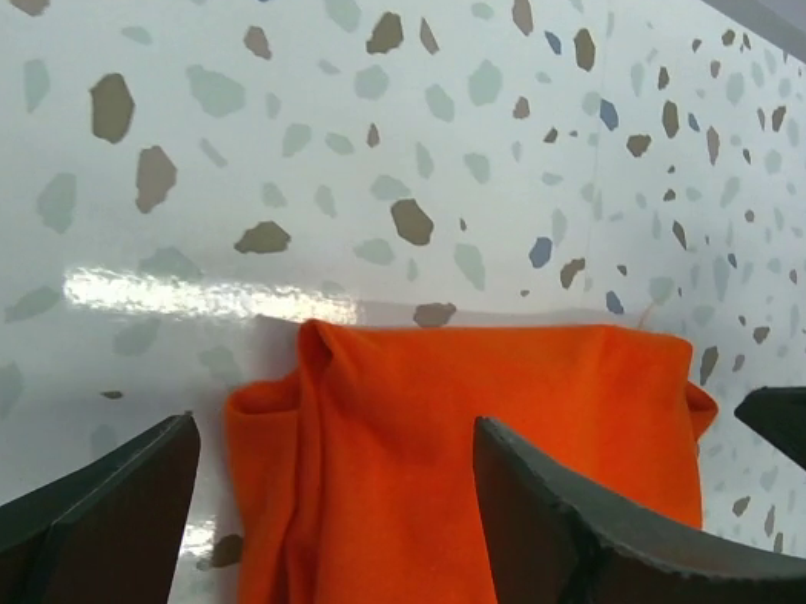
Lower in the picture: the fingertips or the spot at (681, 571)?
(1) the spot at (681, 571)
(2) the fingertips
1
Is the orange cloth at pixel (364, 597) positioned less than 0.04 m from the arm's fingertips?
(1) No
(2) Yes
1
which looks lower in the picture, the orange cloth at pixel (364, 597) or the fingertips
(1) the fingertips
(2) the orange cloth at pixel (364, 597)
2
